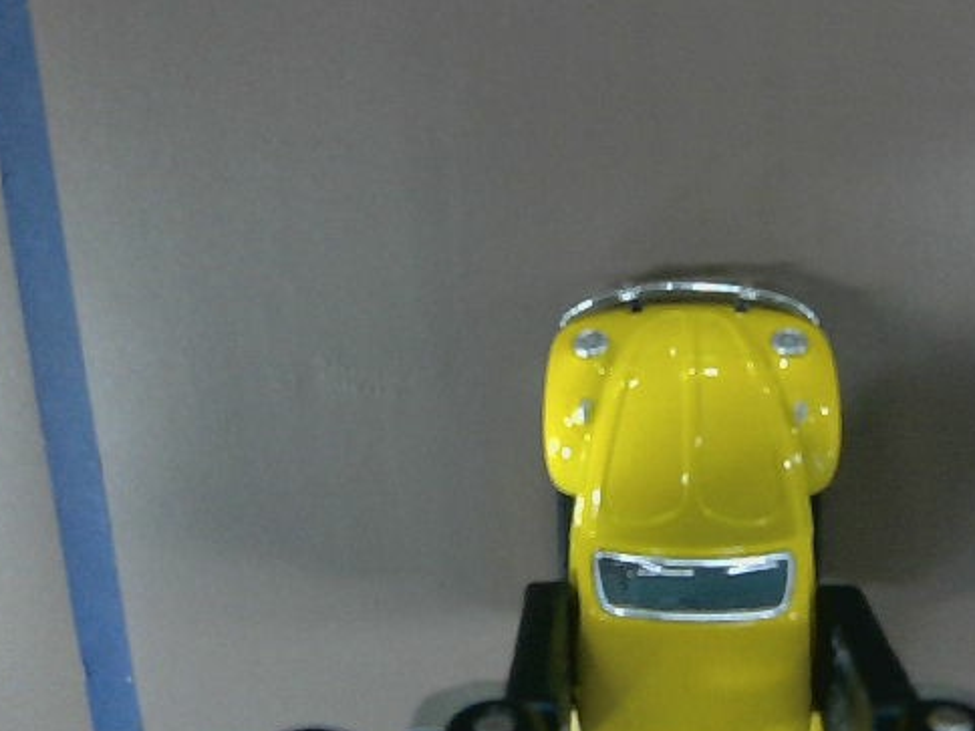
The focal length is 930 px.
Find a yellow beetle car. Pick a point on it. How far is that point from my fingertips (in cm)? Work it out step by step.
Where the fingertips would meet: pixel (692, 639), depth ~ 16.0 cm
Yellow beetle car: pixel (691, 417), depth ~ 14.1 cm
Forward = object depth - fingertip depth = 14.1 - 16.0 = -1.9 cm
Right of the fingertips ~ -0.1 cm
Down from the fingertips ~ -4.1 cm
Distance = sqrt(forward**2 + right**2 + down**2) = sqrt((-1.9)**2 + (-0.1)**2 + (-4.1)**2) = 4.5 cm
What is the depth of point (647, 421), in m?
0.142
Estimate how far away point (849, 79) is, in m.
0.157
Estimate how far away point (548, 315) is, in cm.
16.5
